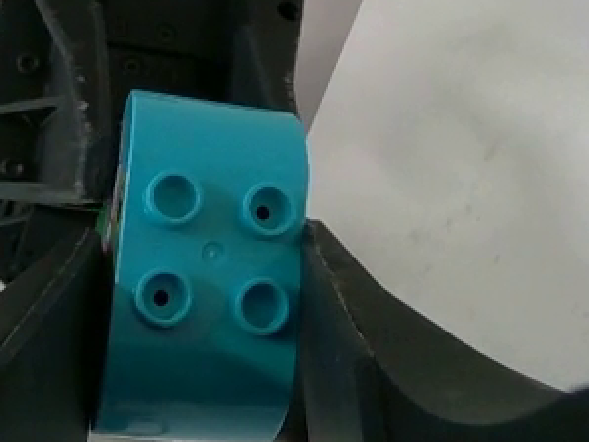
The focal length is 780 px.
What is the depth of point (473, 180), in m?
0.445
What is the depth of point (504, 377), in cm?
7.4
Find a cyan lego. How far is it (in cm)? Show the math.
Position in the image: (214, 172)
Endpoints: (191, 439), (221, 105)
Span in pixels = √((221 − 191)² + (439 − 105)²) = 335 px
True span ≈ 5.7 cm
Depth = focal length × true span / span in pixels = 780 × 5.7 / 335 = 13.3 cm
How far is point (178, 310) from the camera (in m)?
0.123
